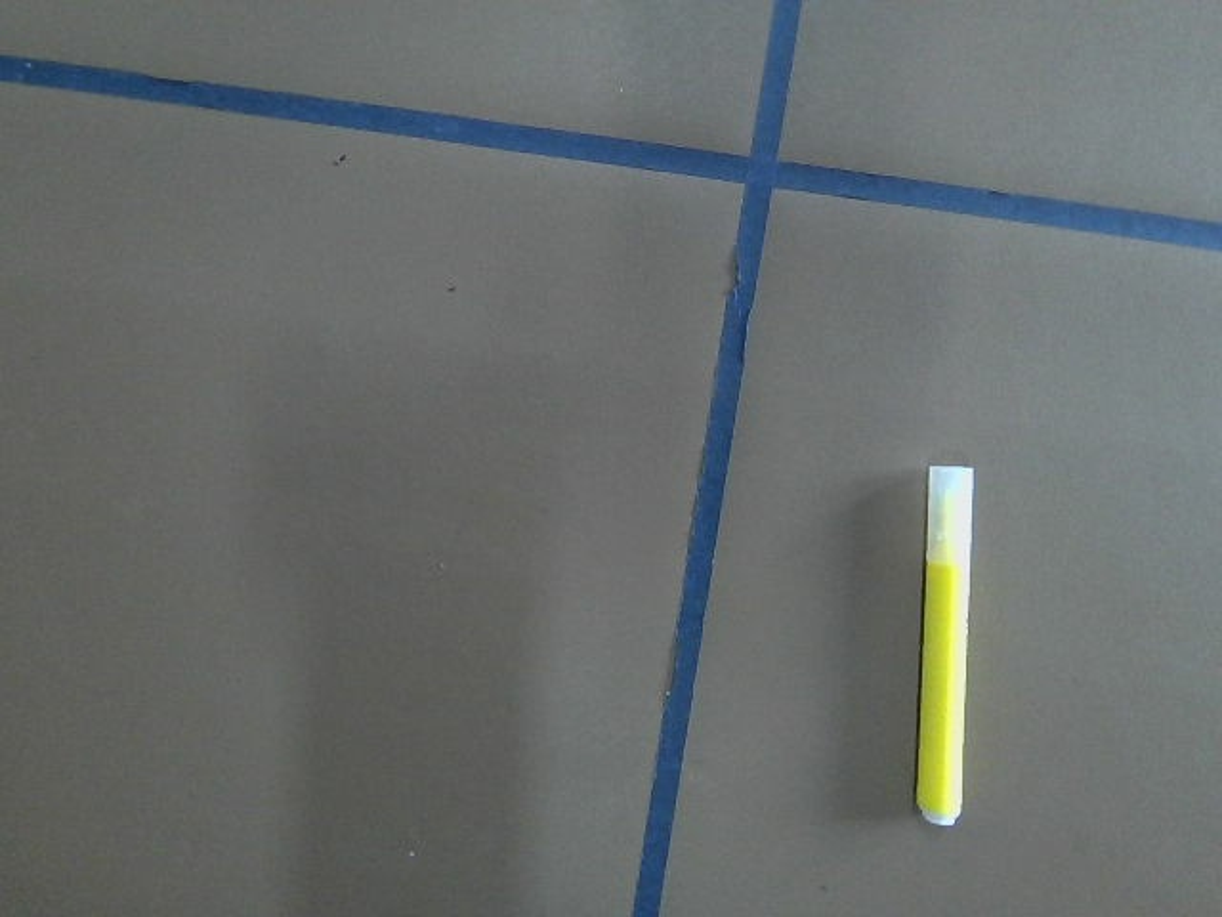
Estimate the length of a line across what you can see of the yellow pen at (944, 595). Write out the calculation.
Real size ≈ 13.5 cm
Opposite edges: (937, 824), (949, 467)
Apparent size = √((949 − 937)² + (824 − 467)²) = 357 px
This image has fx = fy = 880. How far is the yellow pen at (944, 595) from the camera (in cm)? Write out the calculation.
Depth = focal length × real size / apparent size = 880 × 13.5 / 357 = 33.3 cm
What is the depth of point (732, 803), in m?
0.34
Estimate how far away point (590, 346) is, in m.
0.34
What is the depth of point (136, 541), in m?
0.34
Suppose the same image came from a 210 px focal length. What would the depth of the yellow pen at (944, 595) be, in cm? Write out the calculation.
Depth = focal length × real size / apparent size = 210 × 13.5 / 357 = 7.9 cm
